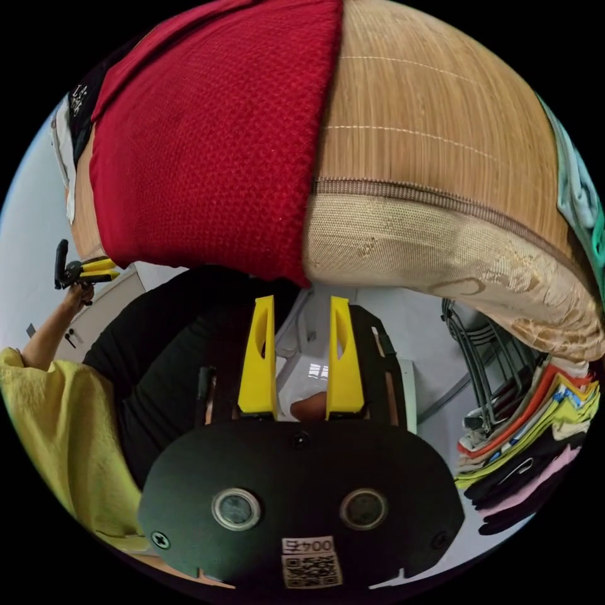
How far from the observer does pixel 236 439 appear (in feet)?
0.142

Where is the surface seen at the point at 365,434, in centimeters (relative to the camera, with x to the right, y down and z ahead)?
(2.0, 4.0, 4.5)

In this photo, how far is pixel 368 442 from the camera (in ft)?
0.141

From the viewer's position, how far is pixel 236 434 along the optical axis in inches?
1.77

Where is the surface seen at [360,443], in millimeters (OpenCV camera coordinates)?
(18, 42, 43)

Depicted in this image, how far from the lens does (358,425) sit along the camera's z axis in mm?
48

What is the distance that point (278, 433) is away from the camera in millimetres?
46

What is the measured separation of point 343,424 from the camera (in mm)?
48

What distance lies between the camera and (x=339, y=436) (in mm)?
45

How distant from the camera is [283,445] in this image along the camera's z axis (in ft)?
0.141

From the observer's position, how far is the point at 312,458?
1.58 inches
